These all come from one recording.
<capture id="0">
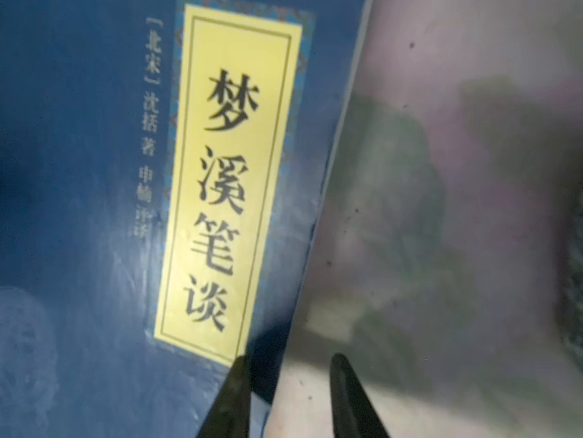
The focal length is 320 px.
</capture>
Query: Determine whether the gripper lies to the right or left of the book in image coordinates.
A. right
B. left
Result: A
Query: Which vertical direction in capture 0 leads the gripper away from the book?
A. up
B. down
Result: B
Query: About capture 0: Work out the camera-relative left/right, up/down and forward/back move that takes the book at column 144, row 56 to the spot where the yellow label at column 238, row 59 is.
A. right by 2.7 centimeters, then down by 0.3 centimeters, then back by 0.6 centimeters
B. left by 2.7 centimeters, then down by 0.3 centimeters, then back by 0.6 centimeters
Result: A
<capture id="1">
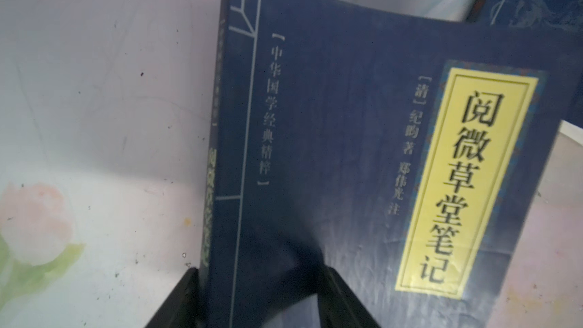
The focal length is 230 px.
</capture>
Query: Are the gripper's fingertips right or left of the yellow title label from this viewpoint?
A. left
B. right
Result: A
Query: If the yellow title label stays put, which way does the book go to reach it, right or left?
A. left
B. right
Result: B
